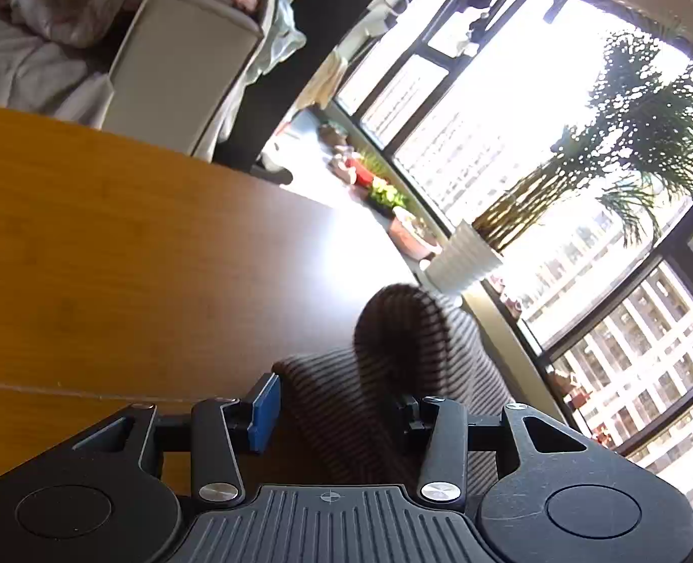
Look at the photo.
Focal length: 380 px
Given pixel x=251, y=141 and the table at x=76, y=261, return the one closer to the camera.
The table at x=76, y=261.
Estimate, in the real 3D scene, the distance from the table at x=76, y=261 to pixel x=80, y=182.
8.3 cm.
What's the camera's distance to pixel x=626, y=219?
147.8 cm.
